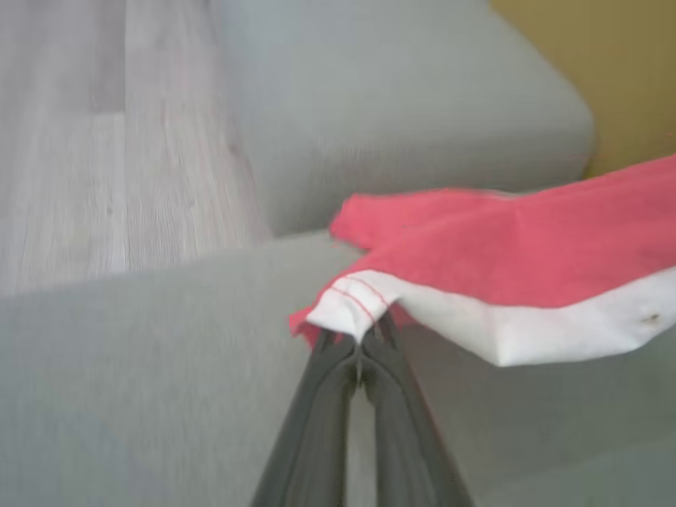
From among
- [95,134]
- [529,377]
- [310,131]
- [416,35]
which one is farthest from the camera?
[95,134]

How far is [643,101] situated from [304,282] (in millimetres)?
663

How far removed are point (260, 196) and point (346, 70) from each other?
9.16 inches

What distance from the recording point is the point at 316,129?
1.460 ft

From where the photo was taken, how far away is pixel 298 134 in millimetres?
452

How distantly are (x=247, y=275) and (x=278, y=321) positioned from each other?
5.1cm

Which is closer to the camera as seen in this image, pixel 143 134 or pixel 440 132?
pixel 440 132

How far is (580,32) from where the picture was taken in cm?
61.6

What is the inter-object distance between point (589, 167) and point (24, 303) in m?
0.840

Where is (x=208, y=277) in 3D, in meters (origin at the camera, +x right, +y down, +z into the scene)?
(-0.103, 0.019, 0.281)

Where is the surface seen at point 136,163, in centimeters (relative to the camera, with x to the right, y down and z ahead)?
(-46.1, -20.6, 81.7)

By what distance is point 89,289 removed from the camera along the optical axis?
270 millimetres

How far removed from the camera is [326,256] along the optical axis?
0.300 m

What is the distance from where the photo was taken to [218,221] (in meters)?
0.754

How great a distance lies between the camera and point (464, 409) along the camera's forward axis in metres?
0.223

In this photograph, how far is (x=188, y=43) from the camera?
1.128 metres

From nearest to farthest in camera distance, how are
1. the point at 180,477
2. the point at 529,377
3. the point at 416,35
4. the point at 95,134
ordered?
the point at 180,477, the point at 529,377, the point at 416,35, the point at 95,134

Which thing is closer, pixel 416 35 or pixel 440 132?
pixel 440 132

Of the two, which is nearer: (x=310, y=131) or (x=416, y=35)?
(x=310, y=131)

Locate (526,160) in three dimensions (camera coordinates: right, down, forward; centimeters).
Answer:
(29.7, -14.6, 53.0)

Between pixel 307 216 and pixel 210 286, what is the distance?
23.8 cm

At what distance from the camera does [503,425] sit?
21.8 cm

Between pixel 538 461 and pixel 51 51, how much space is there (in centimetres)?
145.0
